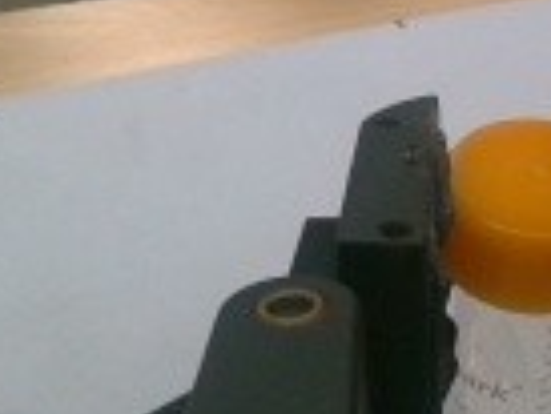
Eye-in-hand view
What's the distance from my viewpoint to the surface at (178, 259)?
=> About 32.7 cm
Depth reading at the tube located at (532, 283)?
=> About 9.1 cm
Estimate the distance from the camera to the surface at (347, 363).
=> About 6.6 cm
